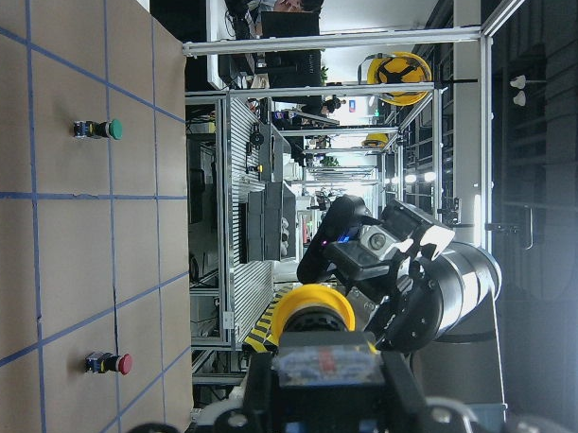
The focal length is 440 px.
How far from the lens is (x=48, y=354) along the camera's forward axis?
729 mm

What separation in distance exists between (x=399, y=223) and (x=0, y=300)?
0.62 m

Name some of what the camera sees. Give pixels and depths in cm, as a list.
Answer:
- button (125, 364): 83.2 cm

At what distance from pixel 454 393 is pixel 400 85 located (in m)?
1.83

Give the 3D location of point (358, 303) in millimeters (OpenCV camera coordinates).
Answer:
(43, 53, 270)

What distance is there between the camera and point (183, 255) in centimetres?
136.6

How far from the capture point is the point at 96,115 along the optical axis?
0.89 meters

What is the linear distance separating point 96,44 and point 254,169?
1733mm

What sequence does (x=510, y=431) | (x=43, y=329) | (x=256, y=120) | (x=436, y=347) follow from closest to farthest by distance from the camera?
(x=510, y=431) < (x=436, y=347) < (x=43, y=329) < (x=256, y=120)

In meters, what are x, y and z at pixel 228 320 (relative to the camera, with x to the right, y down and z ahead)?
(-0.285, 0.488, 2.064)

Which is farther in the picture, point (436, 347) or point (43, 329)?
point (43, 329)

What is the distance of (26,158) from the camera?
2.249ft

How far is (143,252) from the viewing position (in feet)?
3.56

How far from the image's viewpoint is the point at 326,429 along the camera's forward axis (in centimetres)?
13.2

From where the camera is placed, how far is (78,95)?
0.82 meters

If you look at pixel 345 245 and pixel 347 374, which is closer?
pixel 347 374

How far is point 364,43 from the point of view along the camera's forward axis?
4.388 feet

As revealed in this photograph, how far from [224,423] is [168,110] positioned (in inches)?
49.14
